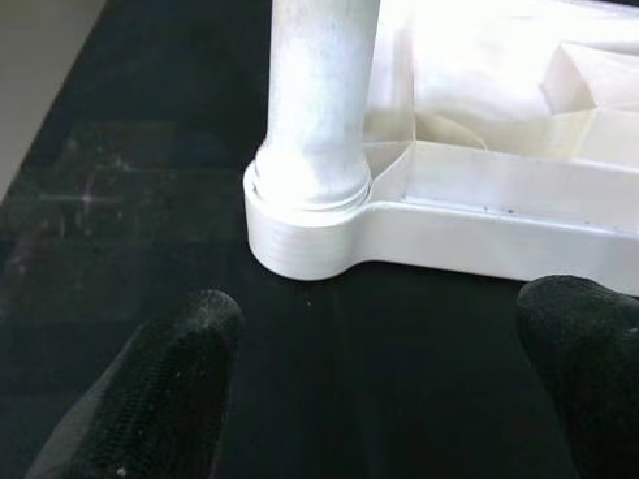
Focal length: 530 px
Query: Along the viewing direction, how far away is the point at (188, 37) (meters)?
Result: 0.433 m
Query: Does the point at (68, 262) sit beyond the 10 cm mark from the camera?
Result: yes
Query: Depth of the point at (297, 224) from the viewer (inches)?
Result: 9.2 in
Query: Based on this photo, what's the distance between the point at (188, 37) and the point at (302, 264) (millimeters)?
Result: 275 mm
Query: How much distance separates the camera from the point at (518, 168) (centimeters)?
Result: 24.8 cm
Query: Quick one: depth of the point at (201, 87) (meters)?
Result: 0.376 m
